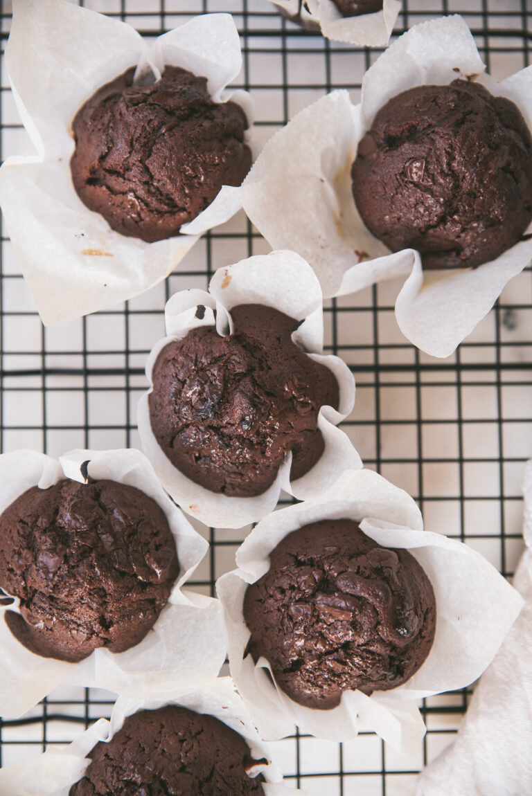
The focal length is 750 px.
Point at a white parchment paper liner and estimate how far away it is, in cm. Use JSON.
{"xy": [456, 615], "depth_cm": 27.9}
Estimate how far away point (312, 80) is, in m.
0.31
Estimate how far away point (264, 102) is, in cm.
30.8
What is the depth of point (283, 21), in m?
0.31
